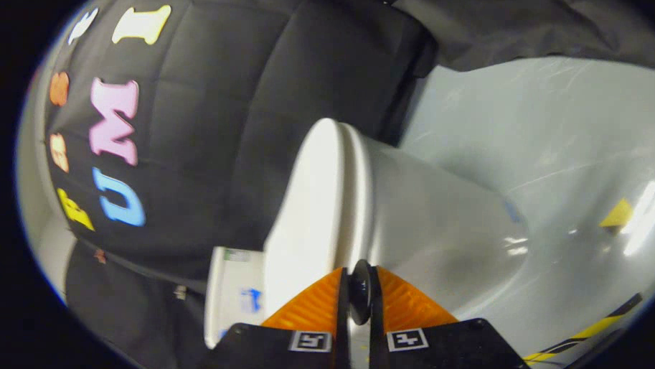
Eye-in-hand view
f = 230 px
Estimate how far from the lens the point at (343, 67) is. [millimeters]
727 millimetres
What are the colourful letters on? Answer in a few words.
On the black cloth
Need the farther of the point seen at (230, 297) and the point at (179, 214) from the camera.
the point at (179, 214)
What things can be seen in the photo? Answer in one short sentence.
A gripper with orange fingers, a large pale rounded container, a small white object with blue marks, black cloth with colourful letters, and a grey surface with yellow-and-black tape.
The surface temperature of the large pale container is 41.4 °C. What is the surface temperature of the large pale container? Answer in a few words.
41.4 °C
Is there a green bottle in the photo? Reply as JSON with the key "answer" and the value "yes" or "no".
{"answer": "no"}
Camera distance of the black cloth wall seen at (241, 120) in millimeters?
755 millimetres
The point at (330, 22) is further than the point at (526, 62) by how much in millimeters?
324 millimetres
